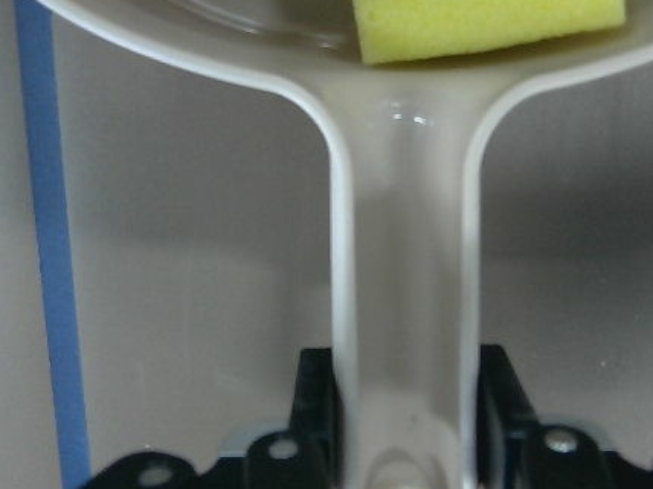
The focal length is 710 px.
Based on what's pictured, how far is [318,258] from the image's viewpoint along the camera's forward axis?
0.719ft

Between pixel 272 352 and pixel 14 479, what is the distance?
9.7cm

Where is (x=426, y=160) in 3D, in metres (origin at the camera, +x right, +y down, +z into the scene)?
(0.021, -0.017, 0.146)

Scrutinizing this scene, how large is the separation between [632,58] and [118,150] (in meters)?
0.14

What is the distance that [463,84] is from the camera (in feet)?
0.47

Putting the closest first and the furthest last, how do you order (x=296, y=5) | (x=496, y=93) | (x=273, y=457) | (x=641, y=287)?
(x=273, y=457), (x=496, y=93), (x=296, y=5), (x=641, y=287)

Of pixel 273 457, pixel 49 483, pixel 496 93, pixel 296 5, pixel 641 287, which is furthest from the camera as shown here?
pixel 49 483

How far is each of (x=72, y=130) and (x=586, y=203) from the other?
15.4cm

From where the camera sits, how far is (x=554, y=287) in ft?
0.72

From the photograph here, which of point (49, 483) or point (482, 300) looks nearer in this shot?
point (482, 300)

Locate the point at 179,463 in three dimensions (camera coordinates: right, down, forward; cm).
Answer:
(-2.2, 3.3, 11.0)

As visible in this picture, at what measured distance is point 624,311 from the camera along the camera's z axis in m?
0.22

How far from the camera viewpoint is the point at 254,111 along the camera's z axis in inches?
8.14

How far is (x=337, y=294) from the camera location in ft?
0.47

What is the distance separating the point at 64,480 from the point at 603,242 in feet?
0.62

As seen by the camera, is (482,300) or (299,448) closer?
(299,448)

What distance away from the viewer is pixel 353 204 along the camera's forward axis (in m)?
0.14

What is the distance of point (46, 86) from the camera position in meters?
0.21

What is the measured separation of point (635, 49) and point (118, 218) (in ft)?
0.49

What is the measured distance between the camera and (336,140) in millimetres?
141

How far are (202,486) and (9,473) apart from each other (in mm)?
163

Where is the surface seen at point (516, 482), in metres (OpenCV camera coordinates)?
(0.030, 0.038, 0.115)

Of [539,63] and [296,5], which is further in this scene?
[296,5]
